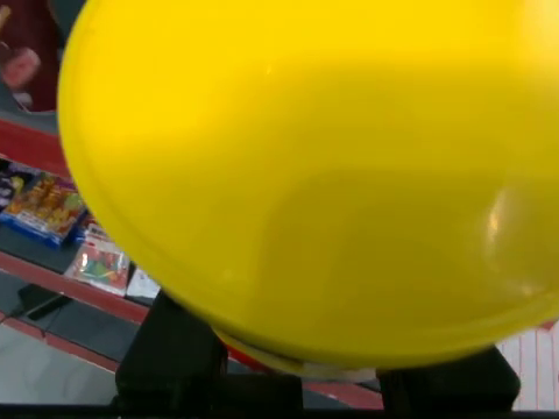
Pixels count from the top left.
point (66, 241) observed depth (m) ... 0.736
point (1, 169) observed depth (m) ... 0.838
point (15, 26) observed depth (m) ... 0.282
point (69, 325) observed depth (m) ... 1.046
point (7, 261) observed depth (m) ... 0.735
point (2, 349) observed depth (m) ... 1.085
